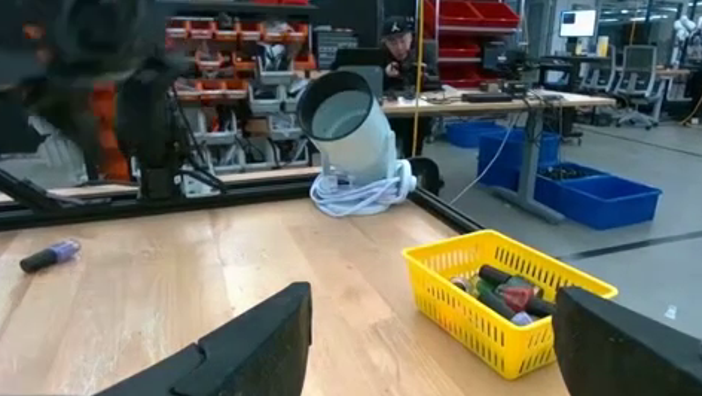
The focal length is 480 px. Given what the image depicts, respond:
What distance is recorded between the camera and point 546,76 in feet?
15.251

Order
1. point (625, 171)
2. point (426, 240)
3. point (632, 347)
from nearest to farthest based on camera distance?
point (632, 347) → point (426, 240) → point (625, 171)

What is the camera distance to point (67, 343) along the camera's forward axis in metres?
0.406

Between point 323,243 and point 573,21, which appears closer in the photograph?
point 323,243

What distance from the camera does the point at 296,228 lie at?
0.642 m

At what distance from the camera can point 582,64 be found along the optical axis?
4.829m

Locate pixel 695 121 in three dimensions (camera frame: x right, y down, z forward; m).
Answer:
(3.890, -0.868, 5.213)

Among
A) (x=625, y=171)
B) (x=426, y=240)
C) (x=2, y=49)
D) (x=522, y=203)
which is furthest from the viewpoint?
(x=625, y=171)

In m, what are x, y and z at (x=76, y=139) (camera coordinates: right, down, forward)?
(-0.222, -0.047, 0.407)

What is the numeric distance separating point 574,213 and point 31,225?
2.797m

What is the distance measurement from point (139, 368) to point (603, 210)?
2.793 m

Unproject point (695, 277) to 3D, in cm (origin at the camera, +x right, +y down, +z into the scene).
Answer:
(161.1, 37.1, 212.8)

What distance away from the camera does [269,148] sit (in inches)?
92.04

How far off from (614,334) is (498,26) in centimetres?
505.0

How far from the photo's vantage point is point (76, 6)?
0.389 meters

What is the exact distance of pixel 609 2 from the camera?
4.864m

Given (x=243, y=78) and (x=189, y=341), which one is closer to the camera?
(x=189, y=341)

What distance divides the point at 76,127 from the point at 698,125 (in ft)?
21.112

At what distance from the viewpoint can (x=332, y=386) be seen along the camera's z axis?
1.138 ft

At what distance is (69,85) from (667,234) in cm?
302.7

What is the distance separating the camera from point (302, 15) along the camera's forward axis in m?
2.219

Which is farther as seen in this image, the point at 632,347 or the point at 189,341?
the point at 189,341

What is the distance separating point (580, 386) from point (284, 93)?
2.249m
